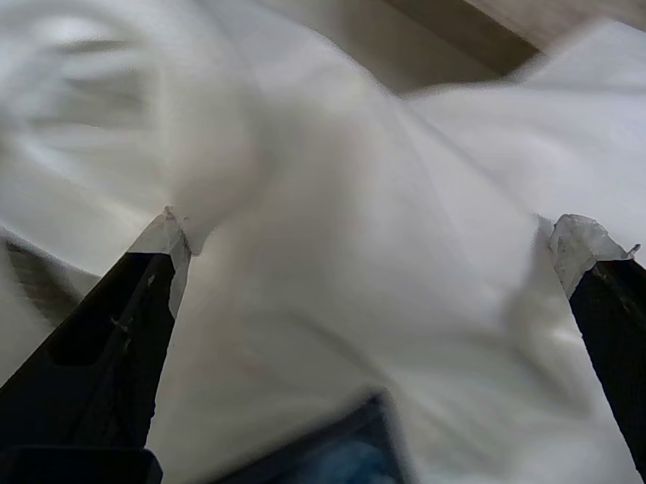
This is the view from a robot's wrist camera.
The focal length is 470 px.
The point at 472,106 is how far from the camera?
15.0 centimeters.
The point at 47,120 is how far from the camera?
11.4 centimeters.
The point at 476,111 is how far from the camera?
14.9 centimeters.
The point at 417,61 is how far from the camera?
37.2 centimeters.
